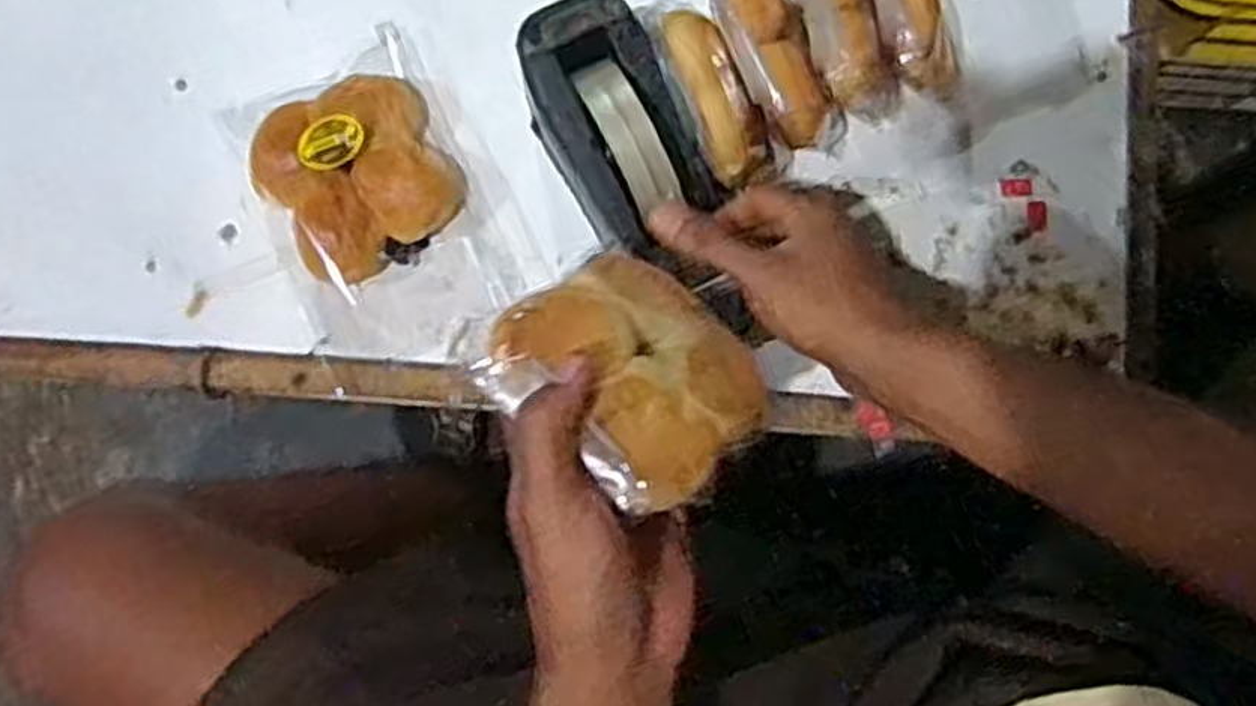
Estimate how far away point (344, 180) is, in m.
0.615
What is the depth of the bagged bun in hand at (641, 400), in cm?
43.7
